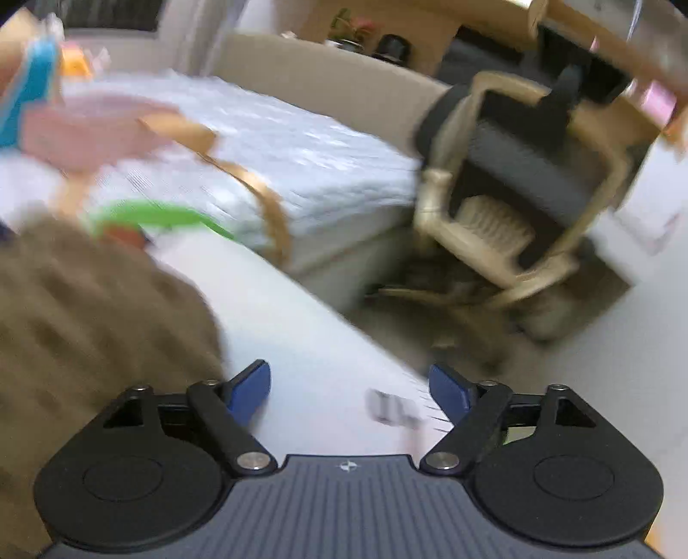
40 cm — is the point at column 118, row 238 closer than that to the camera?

Yes.

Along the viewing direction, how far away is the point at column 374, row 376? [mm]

~183 mm.

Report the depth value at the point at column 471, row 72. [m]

~1.183 m.

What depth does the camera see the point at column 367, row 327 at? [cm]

~106.3 cm.

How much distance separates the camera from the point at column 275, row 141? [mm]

~594 mm.

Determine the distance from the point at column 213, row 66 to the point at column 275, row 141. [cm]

~137.2 cm.

